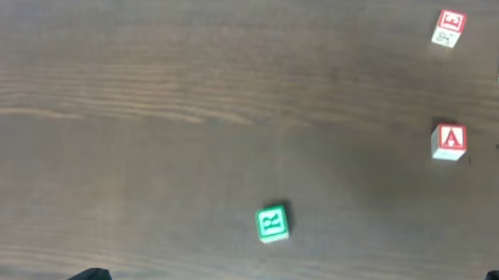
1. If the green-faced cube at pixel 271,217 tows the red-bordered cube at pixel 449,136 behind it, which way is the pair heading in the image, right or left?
Left.
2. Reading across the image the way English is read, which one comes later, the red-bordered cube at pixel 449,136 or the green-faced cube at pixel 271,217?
The red-bordered cube.
